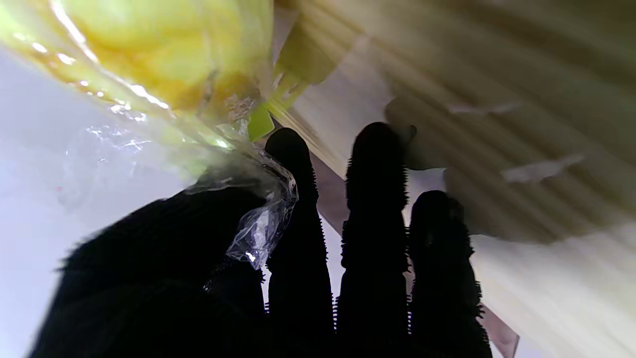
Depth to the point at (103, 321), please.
~1.8 inches
